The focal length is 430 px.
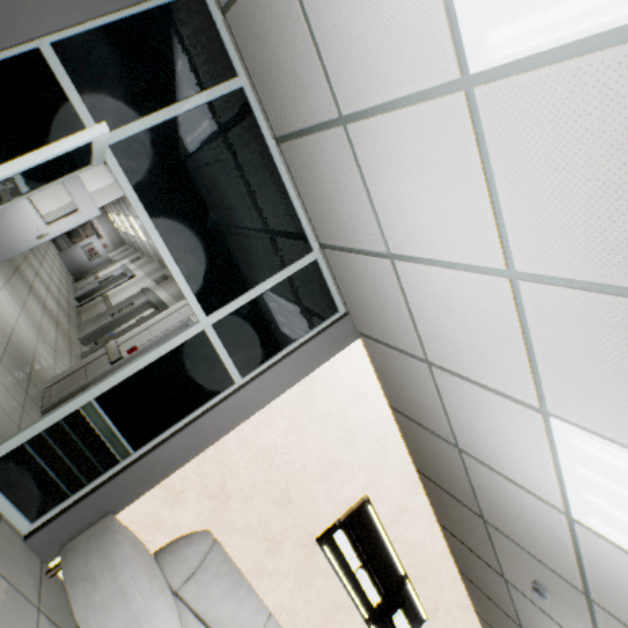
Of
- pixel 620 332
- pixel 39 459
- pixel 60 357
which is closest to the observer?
pixel 620 332

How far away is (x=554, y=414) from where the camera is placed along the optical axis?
9.03ft

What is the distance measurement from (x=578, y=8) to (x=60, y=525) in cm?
438

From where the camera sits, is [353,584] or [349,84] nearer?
[349,84]

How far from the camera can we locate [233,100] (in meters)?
3.42

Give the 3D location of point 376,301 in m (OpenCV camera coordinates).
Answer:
(0.53, -0.12, 3.74)

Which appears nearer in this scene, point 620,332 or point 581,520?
point 620,332

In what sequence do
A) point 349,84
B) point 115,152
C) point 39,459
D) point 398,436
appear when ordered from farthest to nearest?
1. point 398,436
2. point 39,459
3. point 115,152
4. point 349,84

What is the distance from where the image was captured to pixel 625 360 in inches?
82.9

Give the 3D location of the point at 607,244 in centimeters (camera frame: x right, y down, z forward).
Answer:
(121, -29, 185)

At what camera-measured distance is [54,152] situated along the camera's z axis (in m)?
2.11

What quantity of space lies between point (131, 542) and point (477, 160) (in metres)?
3.63

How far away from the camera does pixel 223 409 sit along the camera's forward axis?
388 centimetres

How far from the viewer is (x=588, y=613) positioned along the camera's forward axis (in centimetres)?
382

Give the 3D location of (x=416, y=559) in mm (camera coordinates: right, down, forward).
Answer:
(1294, 3134, 5759)

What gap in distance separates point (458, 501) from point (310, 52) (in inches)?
177

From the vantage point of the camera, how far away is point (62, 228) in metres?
7.79

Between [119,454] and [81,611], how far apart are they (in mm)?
1064

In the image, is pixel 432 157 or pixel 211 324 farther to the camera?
pixel 211 324

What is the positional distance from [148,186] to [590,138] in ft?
9.28

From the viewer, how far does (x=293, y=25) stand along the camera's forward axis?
2617 mm

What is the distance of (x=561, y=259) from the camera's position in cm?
207

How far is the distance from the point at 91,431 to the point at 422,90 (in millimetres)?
3368
